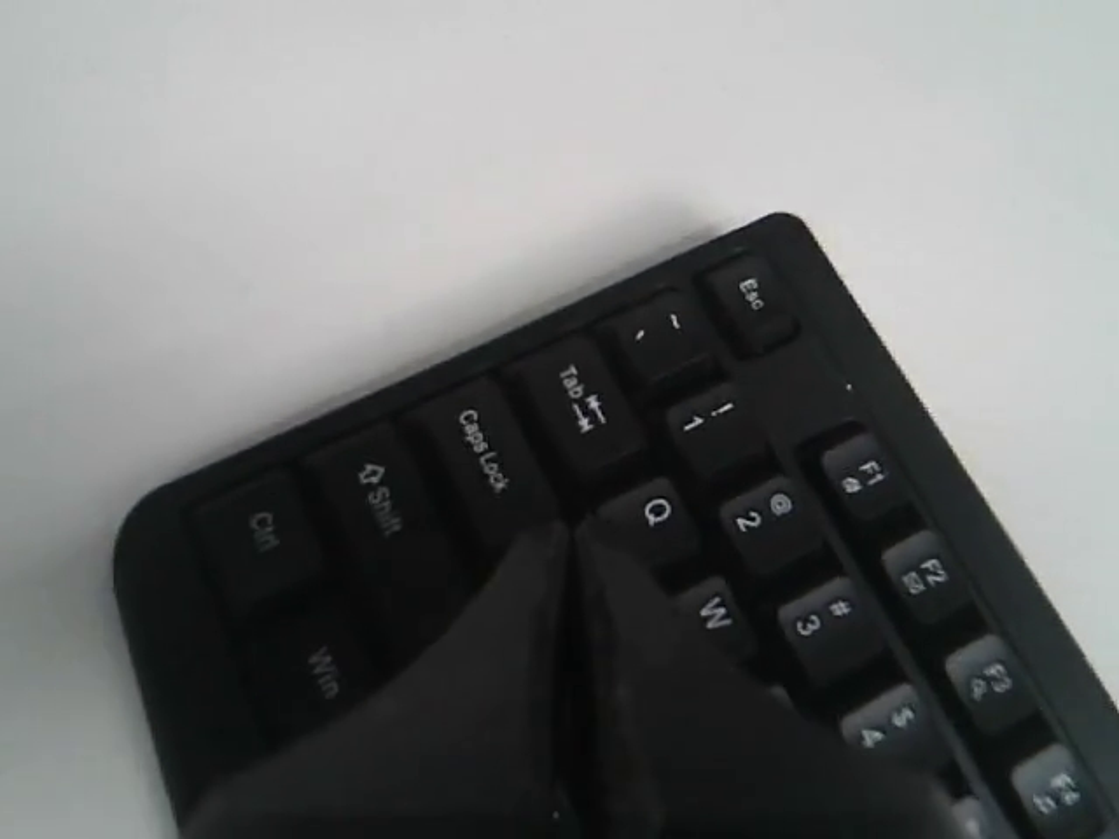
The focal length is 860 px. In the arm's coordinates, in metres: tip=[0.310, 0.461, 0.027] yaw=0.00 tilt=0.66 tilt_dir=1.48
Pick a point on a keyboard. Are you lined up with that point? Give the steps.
Keyboard: at (717, 406)
Going straight down, the gripper lands at: (545, 632)
Gap right in the picture ~ 0.029 m
Gap up in the picture ~ 0.038 m
Picture right, in the arm's axes = (cos(yaw), sin(yaw)) = (cos(0.00), sin(0.00)) = (1.000, 0.000)
Picture up, in the arm's axes = (-sin(yaw), cos(yaw)) = (0.000, 1.000)
Move = gap right * picture right + gap up * picture up = 0.029 * (1.000, 0.000) + 0.038 * (0.000, 1.000) = (0.029, 0.038) m
Goal = tip + move = (0.310, 0.461) + (0.029, 0.038) = (0.339, 0.499) m
Length of the move = sqrt(0.029**2 + 0.038**2) = 0.048 m
Lined up (within 0.02 m)? 0.048 >= 0.02, so no
